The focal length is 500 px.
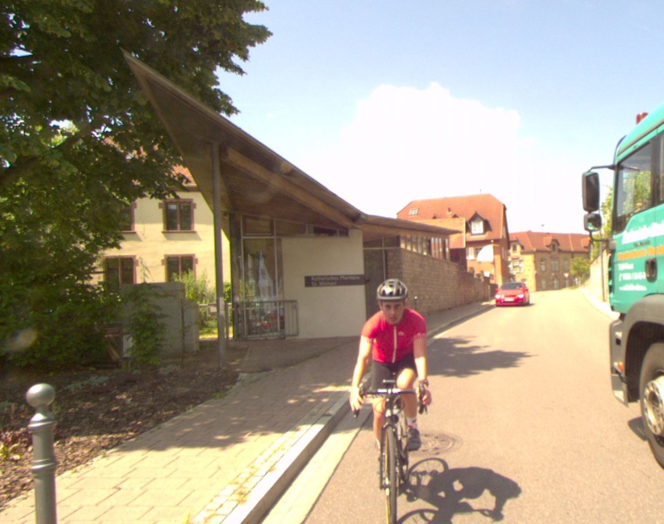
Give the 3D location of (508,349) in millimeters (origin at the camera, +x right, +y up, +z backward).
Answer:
(4310, -2105, -11369)

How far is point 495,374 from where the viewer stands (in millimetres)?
8428

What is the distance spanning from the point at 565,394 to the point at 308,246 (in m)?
9.43

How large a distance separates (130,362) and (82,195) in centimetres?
383

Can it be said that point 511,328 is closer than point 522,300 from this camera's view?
Yes

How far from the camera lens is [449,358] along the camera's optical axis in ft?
34.5

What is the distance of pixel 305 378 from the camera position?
28.7 ft

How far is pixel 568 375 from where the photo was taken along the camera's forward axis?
794cm

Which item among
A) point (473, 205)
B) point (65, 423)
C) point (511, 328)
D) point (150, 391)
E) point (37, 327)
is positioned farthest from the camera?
point (473, 205)

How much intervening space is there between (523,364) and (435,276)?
1333 centimetres

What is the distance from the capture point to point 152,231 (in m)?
31.7

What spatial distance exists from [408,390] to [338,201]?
922cm

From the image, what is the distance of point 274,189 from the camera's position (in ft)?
35.8

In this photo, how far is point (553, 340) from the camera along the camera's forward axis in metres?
12.3

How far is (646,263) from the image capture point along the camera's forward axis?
12.0 feet

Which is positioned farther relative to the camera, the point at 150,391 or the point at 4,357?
the point at 4,357

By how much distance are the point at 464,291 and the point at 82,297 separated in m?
21.4

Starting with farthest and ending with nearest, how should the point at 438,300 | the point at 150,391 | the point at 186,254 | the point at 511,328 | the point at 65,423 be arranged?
the point at 186,254, the point at 438,300, the point at 511,328, the point at 150,391, the point at 65,423

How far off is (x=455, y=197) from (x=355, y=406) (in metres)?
57.8

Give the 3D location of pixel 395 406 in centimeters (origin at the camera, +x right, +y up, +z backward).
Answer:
(45, -97, -330)

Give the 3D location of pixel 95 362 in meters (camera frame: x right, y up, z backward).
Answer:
(-4.86, -2.22, -12.05)

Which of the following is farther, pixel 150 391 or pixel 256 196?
pixel 256 196

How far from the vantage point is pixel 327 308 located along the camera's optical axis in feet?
48.7
